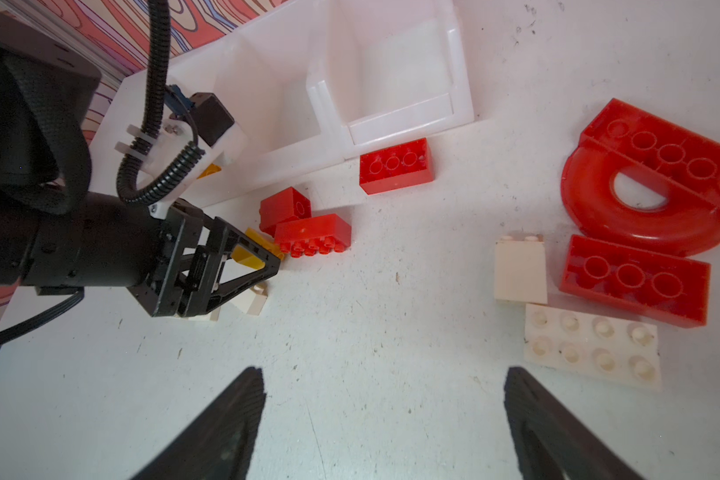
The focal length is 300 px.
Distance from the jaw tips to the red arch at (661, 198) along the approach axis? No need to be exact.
12 centimetres.
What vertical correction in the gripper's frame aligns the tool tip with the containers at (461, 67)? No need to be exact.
Up: 8 centimetres.
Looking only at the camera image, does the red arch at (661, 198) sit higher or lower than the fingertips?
Higher.
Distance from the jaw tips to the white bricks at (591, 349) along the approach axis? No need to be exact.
5 centimetres.
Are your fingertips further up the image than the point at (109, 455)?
Yes.
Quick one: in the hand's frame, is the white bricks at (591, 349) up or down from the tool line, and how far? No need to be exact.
Down: 5 centimetres.
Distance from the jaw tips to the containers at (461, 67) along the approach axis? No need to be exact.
19 centimetres.
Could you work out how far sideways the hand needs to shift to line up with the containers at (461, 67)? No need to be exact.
Right: 7 centimetres.
